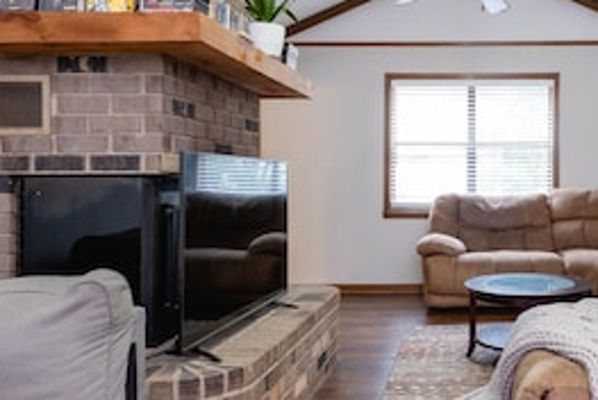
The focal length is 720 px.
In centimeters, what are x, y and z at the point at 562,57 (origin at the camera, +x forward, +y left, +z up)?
(634, -246, 134)

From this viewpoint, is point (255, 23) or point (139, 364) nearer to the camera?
point (139, 364)

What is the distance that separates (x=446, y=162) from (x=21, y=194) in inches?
172

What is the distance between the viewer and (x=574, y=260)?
555 cm

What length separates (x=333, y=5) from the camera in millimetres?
6592

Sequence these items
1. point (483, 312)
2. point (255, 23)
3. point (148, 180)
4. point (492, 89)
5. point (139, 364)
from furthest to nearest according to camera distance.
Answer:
point (492, 89) > point (483, 312) > point (255, 23) > point (148, 180) > point (139, 364)

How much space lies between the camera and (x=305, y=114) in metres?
6.83

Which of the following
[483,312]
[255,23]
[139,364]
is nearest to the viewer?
[139,364]

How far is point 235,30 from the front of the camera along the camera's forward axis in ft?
9.87

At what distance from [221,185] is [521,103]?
4.22 metres

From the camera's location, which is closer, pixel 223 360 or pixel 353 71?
pixel 223 360

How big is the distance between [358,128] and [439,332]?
8.34 ft

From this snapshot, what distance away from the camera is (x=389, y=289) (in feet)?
21.9

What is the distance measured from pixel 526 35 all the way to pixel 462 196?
1.65m

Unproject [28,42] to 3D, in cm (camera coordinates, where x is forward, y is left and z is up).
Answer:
(269, 88, 54)

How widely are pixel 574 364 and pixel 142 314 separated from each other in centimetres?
138

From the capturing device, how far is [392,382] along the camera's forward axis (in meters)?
3.68

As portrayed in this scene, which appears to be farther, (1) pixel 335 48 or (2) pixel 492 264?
(1) pixel 335 48

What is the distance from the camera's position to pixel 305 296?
13.3ft

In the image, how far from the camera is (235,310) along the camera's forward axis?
3251 millimetres

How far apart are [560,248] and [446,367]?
2.60 metres

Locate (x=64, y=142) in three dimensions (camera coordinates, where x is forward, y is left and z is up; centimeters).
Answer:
(293, 84, 22)

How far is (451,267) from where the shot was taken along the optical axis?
5.60 metres
